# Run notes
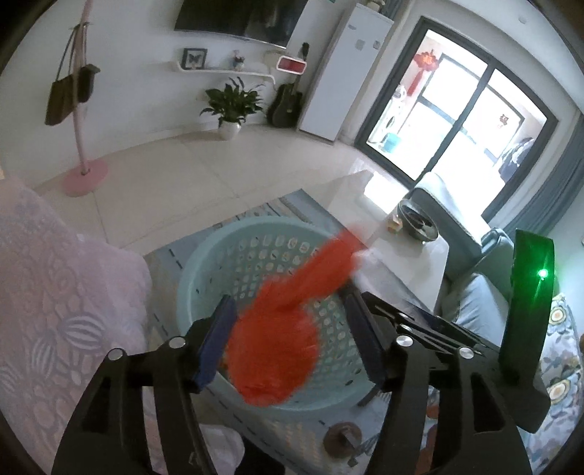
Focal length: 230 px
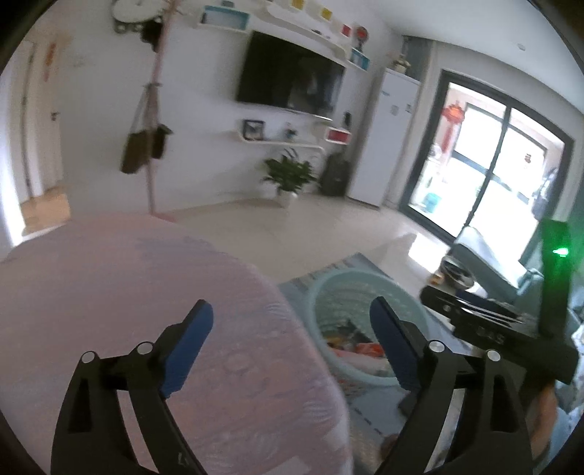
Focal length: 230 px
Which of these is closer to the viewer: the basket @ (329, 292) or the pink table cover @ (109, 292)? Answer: pink table cover
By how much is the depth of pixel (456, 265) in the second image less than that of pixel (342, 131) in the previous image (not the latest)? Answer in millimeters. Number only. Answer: 1517
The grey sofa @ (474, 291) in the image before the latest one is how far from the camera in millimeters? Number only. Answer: 1041
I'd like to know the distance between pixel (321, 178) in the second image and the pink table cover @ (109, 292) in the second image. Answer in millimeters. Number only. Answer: 2535
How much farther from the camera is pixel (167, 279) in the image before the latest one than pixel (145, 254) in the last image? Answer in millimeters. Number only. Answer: 202
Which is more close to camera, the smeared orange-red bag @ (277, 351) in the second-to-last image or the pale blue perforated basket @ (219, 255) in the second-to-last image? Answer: smeared orange-red bag
